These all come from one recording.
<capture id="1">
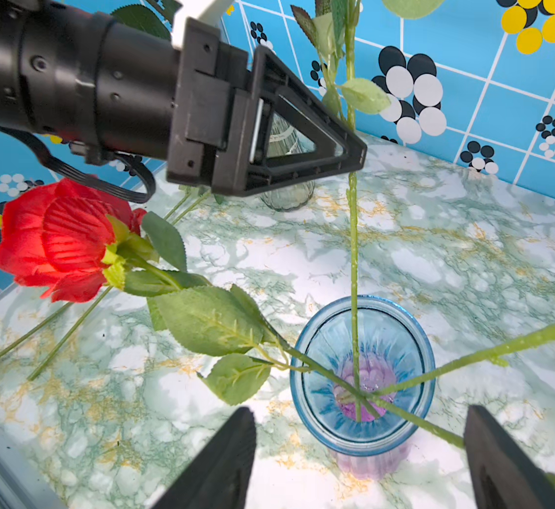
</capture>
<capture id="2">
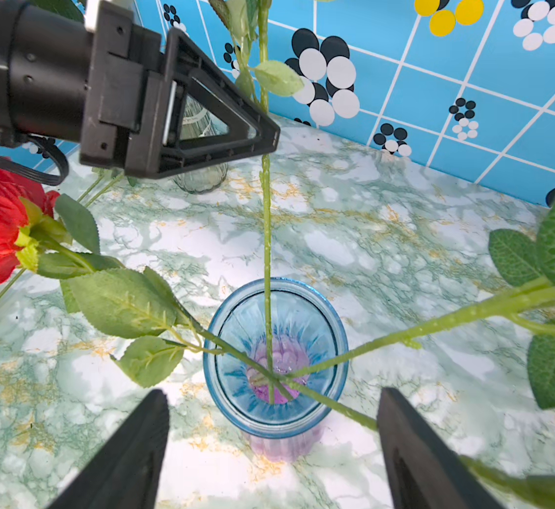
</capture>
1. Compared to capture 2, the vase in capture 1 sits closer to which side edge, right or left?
right
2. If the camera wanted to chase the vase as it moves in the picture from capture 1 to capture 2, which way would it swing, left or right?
left
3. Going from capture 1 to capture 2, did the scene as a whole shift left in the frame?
yes
